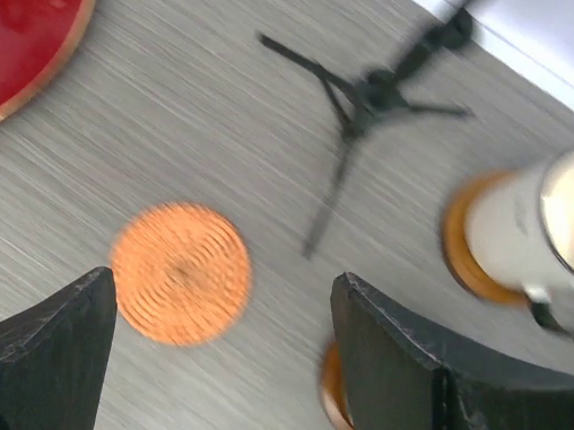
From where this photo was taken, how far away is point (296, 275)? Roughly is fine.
39 cm

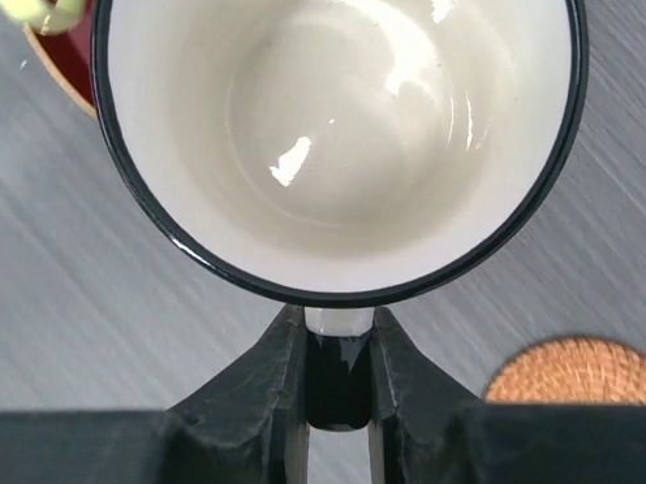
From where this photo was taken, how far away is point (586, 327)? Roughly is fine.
29 cm

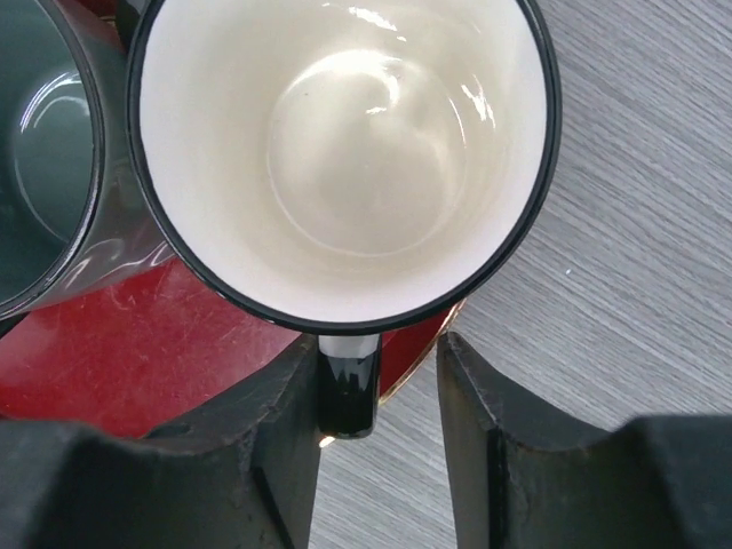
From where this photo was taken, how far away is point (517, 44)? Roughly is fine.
10 cm

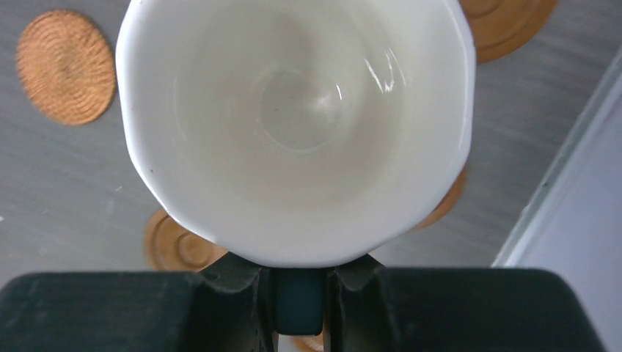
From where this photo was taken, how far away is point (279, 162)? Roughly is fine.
10 cm

